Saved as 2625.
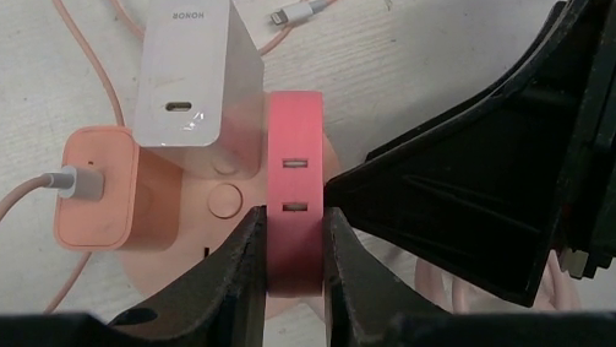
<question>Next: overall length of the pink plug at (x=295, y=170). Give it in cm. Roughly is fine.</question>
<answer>6 cm</answer>
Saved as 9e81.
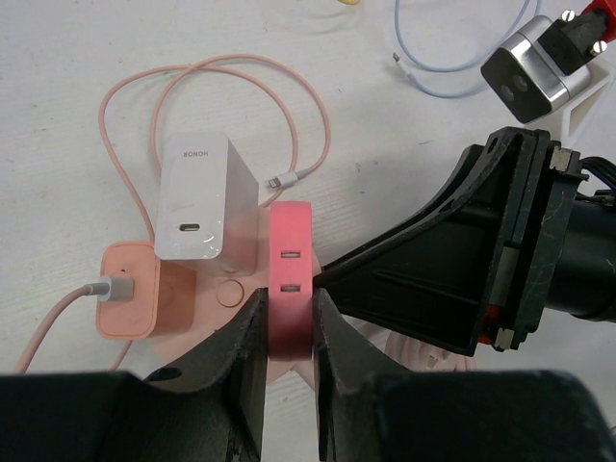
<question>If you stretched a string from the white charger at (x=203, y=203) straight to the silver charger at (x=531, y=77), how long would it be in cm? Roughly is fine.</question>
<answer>16 cm</answer>
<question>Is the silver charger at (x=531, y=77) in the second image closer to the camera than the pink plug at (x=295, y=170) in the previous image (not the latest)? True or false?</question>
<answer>False</answer>
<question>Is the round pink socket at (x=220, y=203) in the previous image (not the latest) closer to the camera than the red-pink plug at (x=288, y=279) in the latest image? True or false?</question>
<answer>False</answer>
